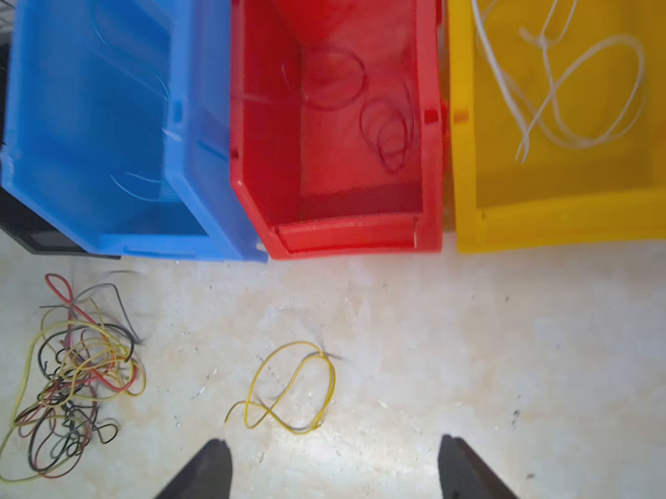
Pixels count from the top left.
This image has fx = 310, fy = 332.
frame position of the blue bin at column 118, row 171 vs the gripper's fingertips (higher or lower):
higher
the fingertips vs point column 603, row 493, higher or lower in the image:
higher
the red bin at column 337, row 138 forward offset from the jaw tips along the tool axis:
20.0 cm
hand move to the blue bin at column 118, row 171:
18.5 cm left, 3.9 cm up, 20.2 cm forward
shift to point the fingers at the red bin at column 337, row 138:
0.1 cm left, 6.3 cm up
